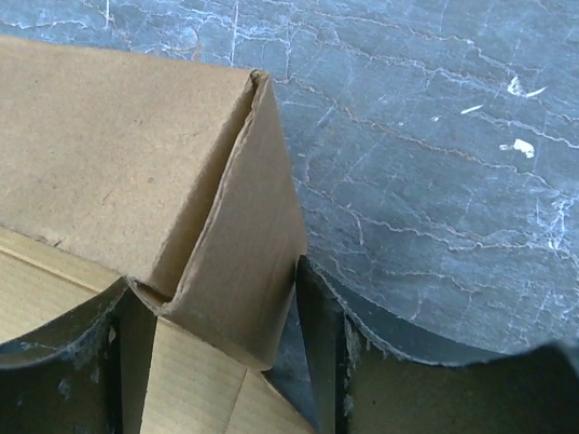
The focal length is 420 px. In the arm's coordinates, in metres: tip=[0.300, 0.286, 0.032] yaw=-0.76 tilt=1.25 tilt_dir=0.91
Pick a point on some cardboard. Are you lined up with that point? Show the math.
Cardboard: at (142, 165)
Spot straight below the gripper: (226, 269)
Offset right in the picture ≈ 0.005 m (measured in the arm's xy plane; from this camera angle, the point appears left of the landing spot)
Offset up in the picture ≈ 0.003 m
Picture right, in the arm's axes = (cos(yaw), sin(yaw)) = (cos(-0.76), sin(-0.76)) = (0.725, -0.689)
Picture up, in the arm's axes = (-sin(yaw), cos(yaw)) = (0.689, 0.725)
Move = offset right × picture right + offset up × picture up = 0.005 × (0.725, -0.689) + 0.003 × (0.689, 0.725) = (0.006, -0.001) m
Target = tip + move = (0.300, 0.286) + (0.006, -0.001) = (0.306, 0.285) m
Distance to move = √(0.006² + (-0.001)²) = 0.006 m
Lined up (within 0.02 m)? 0.006 < 0.02, so yes
